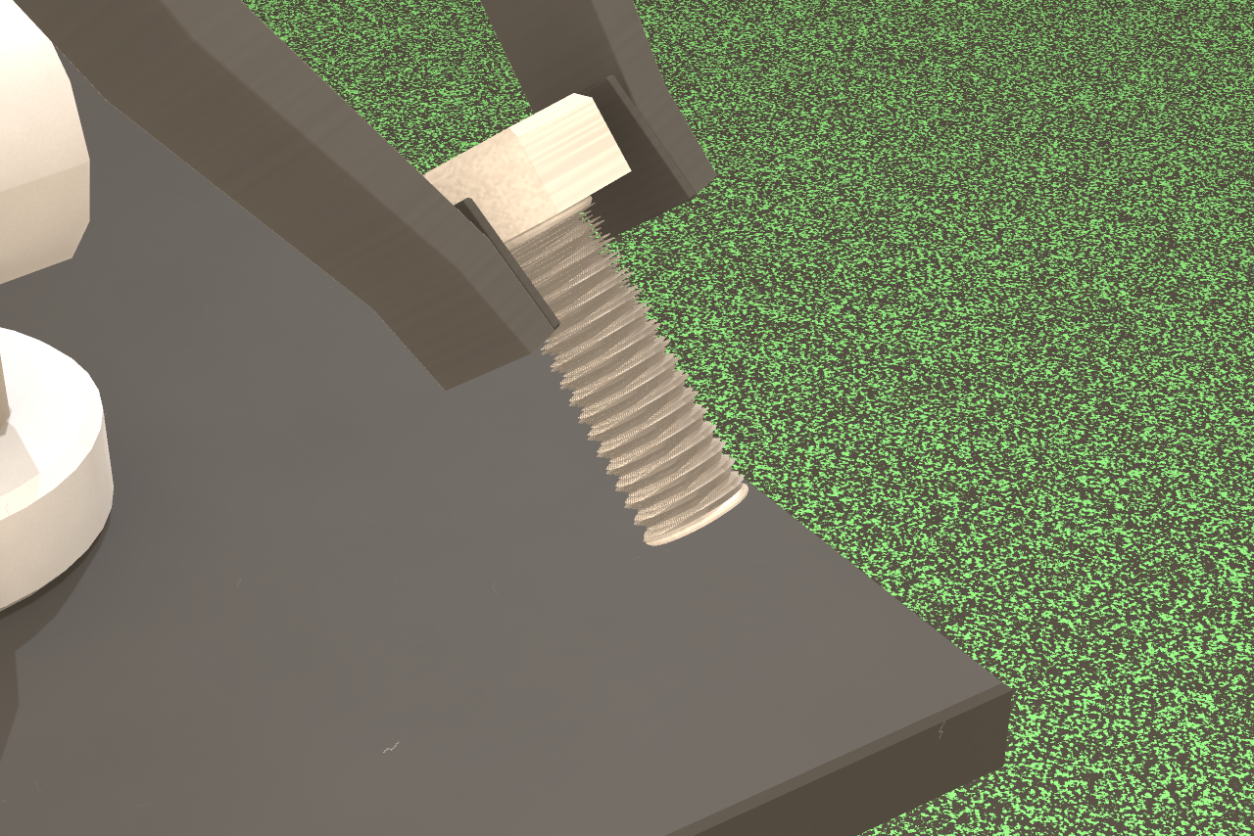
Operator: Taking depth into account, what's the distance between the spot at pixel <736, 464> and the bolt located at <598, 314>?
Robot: 1.976 m
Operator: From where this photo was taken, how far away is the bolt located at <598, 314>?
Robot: 0.380 m
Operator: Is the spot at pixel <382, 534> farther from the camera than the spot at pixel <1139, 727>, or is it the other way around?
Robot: the spot at pixel <1139, 727>
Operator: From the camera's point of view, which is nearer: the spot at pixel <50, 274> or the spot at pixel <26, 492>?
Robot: the spot at pixel <26, 492>
